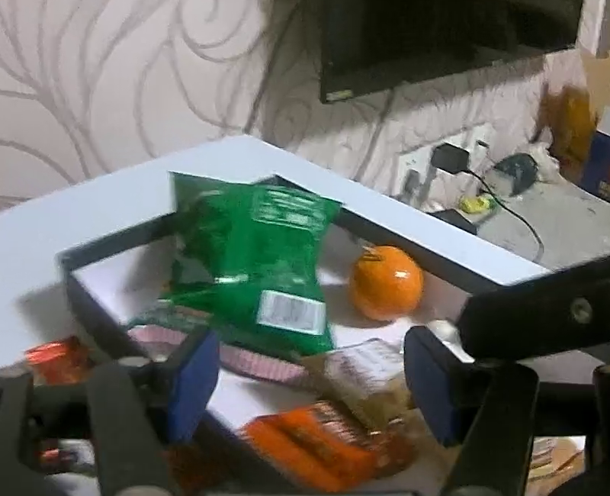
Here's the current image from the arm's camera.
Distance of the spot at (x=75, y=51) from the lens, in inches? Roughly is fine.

Estimated at 20 in.

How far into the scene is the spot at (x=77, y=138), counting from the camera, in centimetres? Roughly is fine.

Close to 56 cm.

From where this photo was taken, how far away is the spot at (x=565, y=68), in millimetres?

1452 mm or so.

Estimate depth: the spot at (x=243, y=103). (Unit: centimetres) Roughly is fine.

It's roughly 71 cm from the lens.

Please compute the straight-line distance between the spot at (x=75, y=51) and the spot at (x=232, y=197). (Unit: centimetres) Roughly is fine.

It's about 33 cm.

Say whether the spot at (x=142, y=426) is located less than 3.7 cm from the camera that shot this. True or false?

False

